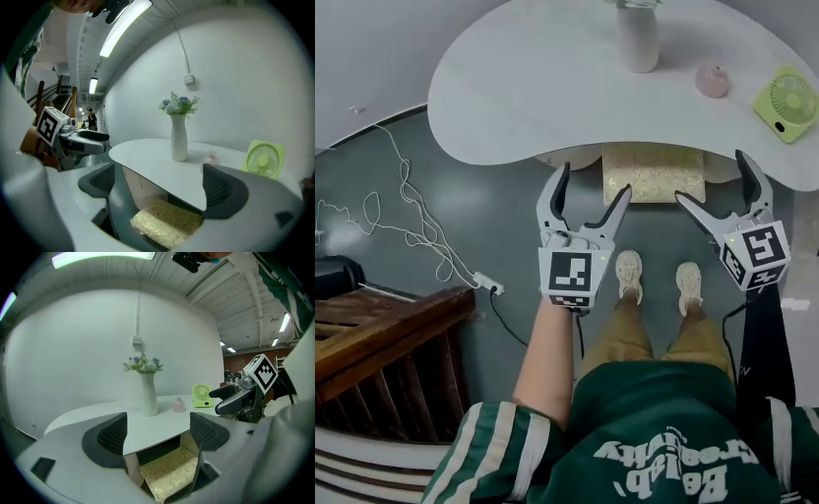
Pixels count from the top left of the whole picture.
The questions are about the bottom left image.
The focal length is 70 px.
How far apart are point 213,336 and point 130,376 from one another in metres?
1.884

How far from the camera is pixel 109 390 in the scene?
60.2cm

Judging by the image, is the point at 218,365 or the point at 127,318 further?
the point at 218,365

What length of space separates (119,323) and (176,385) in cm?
95.8

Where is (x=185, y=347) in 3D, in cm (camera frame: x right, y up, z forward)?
(35.8, 40.1, 96.1)

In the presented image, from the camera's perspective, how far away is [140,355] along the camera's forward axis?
0.717 m

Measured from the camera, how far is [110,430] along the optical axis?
0.051 meters

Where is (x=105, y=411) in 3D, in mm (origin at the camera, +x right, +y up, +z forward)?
(-364, -233, 405)

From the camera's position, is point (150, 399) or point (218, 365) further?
point (218, 365)

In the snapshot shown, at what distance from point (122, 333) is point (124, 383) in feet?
1.658

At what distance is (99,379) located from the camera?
1.852 ft

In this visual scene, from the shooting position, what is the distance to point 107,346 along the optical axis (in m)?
0.586

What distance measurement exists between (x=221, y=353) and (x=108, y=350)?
2220 millimetres

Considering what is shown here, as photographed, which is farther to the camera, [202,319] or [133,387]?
[202,319]

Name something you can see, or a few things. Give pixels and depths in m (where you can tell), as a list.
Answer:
- fan (201, 396): 0.453 m
- stool (169, 476)
- worktop (101, 409): 0.426 m
- vase (148, 395): 0.372 m

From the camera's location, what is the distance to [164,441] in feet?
0.696

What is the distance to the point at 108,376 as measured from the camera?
0.597 m

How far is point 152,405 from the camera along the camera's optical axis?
1.237 ft
